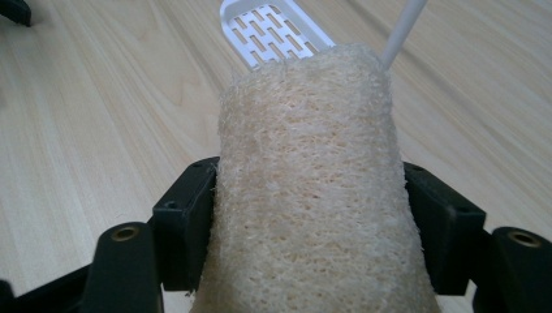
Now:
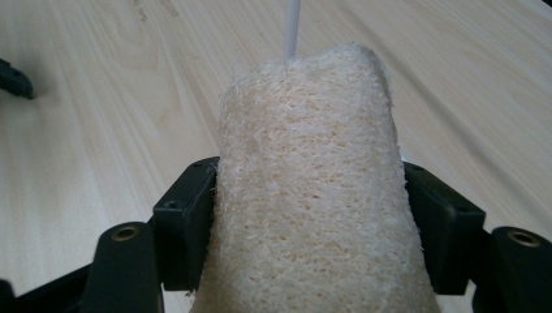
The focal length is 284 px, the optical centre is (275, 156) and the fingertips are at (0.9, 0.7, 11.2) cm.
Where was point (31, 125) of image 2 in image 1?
[32, 45]
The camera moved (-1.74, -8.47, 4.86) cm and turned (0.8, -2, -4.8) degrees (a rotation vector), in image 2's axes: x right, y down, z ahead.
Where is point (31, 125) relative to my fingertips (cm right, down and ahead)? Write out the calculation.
In image 1: (32, 45)
Lens distortion: small
Corrected for the turn = (32, 45) rotated by (-0.8, 2, 4.8) degrees = (59, 34)
Disparity in y = 34 - 125 = -91 px
Pixels from centre = 34 - 156 = -122 px
Depth = (focal length · move down - pixels from centre · move ahead) / disparity = (284 · (-8.47) - (-122) · 4.86) / (-91) = (-2405.48 - (-592.92)) / (-91) = -1812.56 / (-91) = 19.9 cm
Right of the camera ≈ -17.3 cm
Down from the camera ≈ -2.2 cm
Offset = (right, down, depth) - fingertips = (-17.3, -2.2, 19.9) - (0.9, 0.7, 11.2) = (-18.2, -2.9, 8.7) cm
Between the fingers? no
